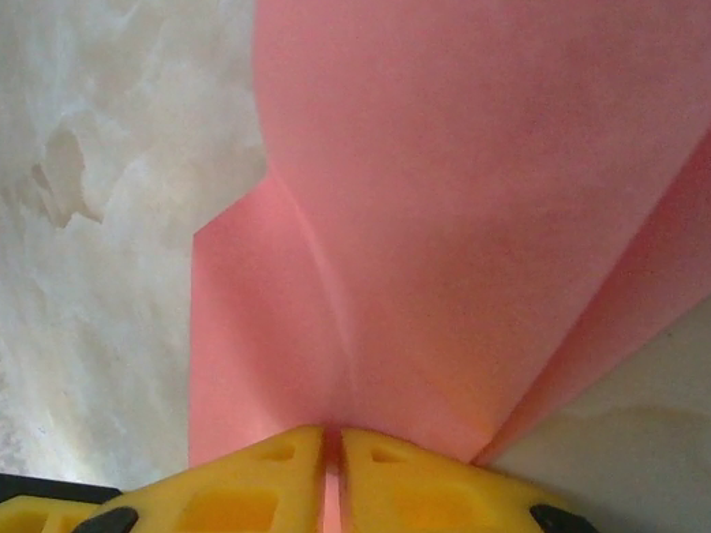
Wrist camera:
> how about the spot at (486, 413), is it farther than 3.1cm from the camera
Yes
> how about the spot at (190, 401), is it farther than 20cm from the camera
No
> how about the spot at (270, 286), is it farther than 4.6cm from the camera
Yes
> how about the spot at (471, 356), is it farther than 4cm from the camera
Yes
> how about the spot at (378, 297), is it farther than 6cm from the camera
Yes
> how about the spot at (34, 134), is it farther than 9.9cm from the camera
Yes
